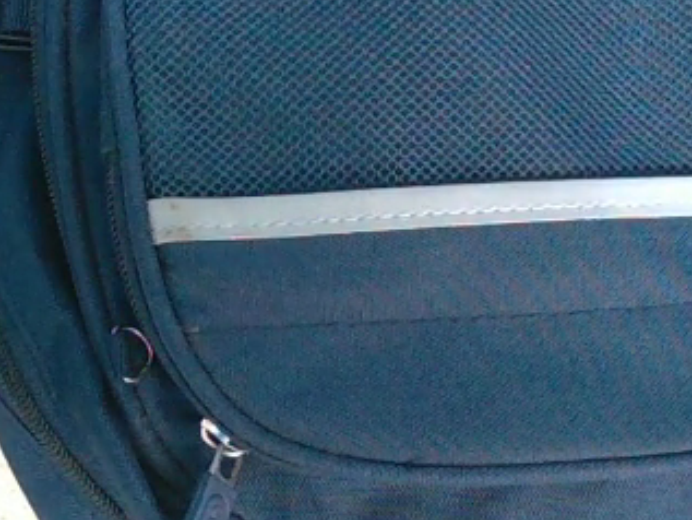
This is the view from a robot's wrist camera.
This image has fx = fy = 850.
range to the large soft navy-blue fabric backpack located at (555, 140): 19 cm.
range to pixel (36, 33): 20 cm.
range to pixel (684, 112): 21 cm.
